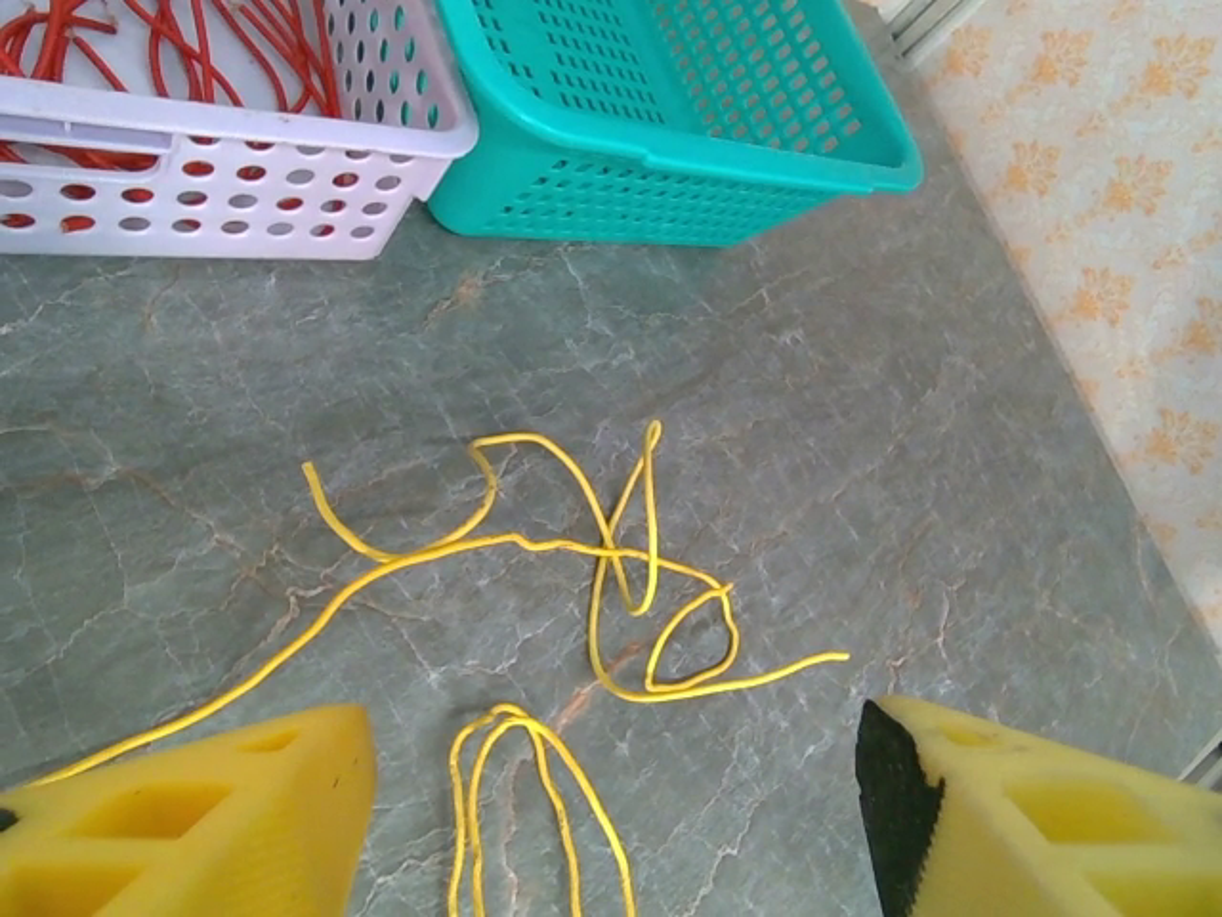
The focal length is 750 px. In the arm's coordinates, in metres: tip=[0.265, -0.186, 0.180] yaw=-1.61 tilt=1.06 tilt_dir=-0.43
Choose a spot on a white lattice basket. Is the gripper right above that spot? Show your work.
White lattice basket: at (249, 182)
Going straight down, the gripper lands at: (294, 806)
Gap right in the image ≈ -0.058 m
Gap up in the image ≈ 0.172 m
Image right, in the arm's axes = (cos(yaw), sin(yaw)) = (cos(-1.61), sin(-1.61)) = (-0.039, -0.999)
Image up, in the arm's axes = (-sin(yaw), cos(yaw)) = (0.999, -0.039)
Move = gap right × image right + gap up × image up = -0.058 × (-0.039, -0.999) + 0.172 × (0.999, -0.039) = (0.174, 0.051) m
Target = tip + move = (0.265, -0.186) + (0.174, 0.051) = (0.439, -0.135) m
Length of the move = √(0.174² + 0.051²) = 0.181 m
Lined up (within 0.02 m)? 0.181 ≥ 0.02, so no
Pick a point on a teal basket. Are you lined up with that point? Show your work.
Teal basket: at (711, 86)
Going straight down, the gripper lands at: (294, 806)
Gap right in the image ≈ 0.158 m
Gap up in the image ≈ 0.395 m
Image right, in the arm's axes = (cos(yaw), sin(yaw)) = (cos(-1.61), sin(-1.61)) = (-0.039, -0.999)
Image up, in the arm's axes = (-sin(yaw), cos(yaw)) = (0.999, -0.039)
Move = gap right × image right + gap up × image up = 0.158 × (-0.039, -0.999) + 0.395 × (0.999, -0.039) = (0.388, -0.173) m
Target = tip + move = (0.265, -0.186) + (0.388, -0.173) = (0.653, -0.359) m
Length of the move = √(0.388² + (-0.173)²) = 0.425 m
Lined up (within 0.02 m)? 0.425 ≥ 0.02, so no
